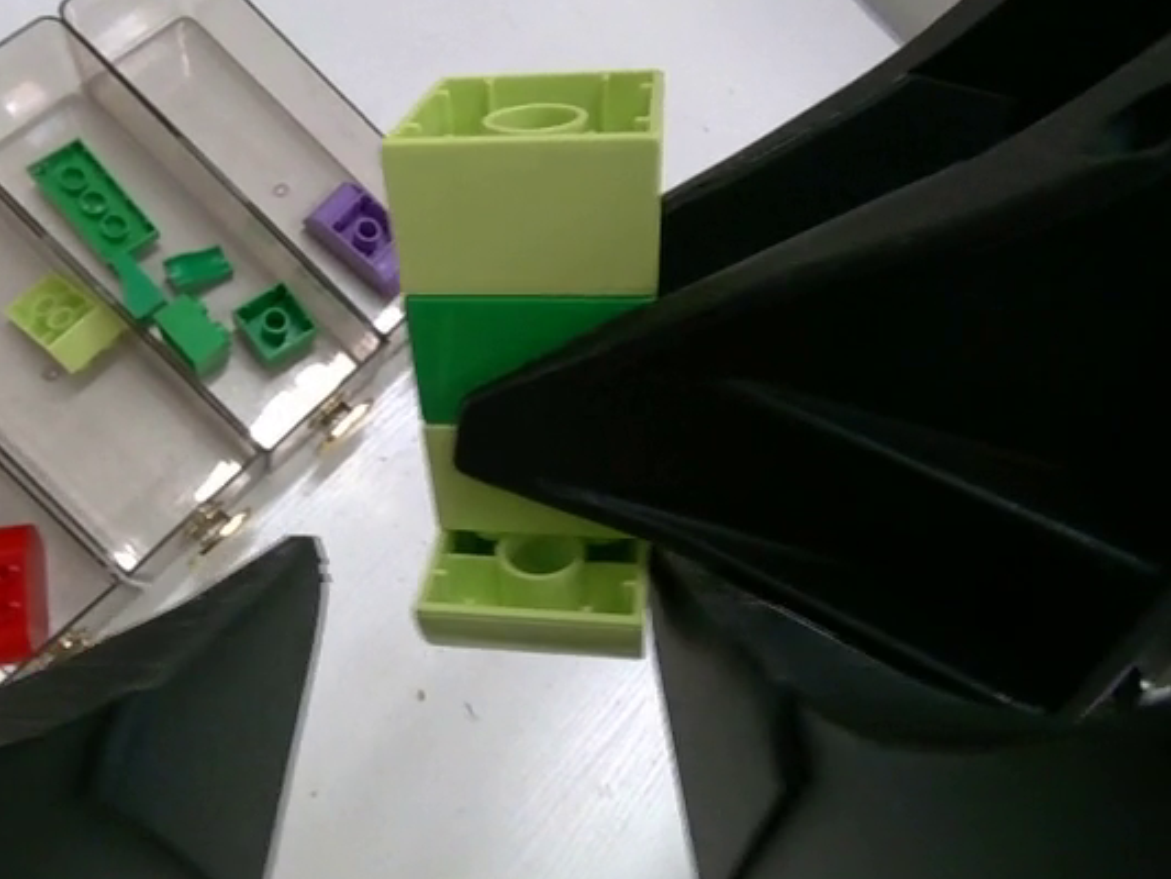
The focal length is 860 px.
**From the camera's view, does putting your hand on the left side of the lime brick near 528,592 and pushing move the lime brick near 528,592 toward the purple block near 346,225?**
No

**Sweeping across the image from its right edge, which of the purple block near 346,225 or the lime brick near 528,592 would the gripper draw level with first?**
The lime brick

**If the only one of the green brick near 521,176 and the purple block near 346,225 left unmoved is the one nearest the lens, is the purple block near 346,225 left unmoved?**
No

